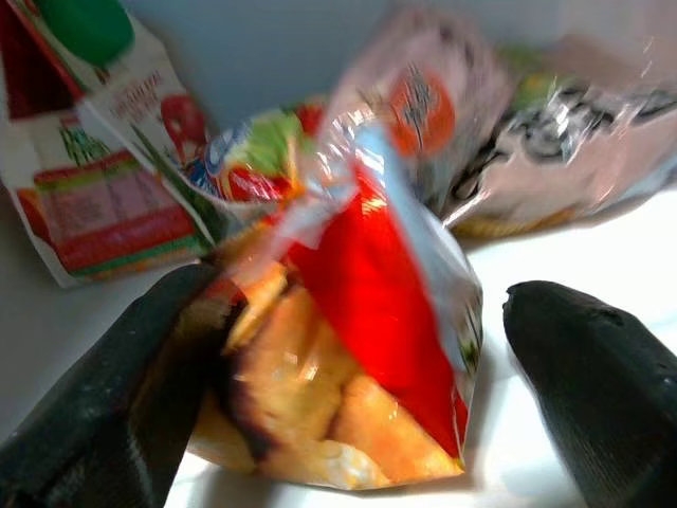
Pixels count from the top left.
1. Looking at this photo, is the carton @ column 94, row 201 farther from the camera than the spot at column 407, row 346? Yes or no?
Yes.
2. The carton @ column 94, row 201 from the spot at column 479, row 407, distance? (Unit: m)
approx 0.145 metres
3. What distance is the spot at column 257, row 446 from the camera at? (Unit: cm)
Its depth is about 8.7 centimetres.
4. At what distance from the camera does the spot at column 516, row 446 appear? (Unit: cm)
Depth: 9.2 centimetres.
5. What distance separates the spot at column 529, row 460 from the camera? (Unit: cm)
It's roughly 9.0 centimetres from the lens.
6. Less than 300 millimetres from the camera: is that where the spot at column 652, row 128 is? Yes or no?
Yes.
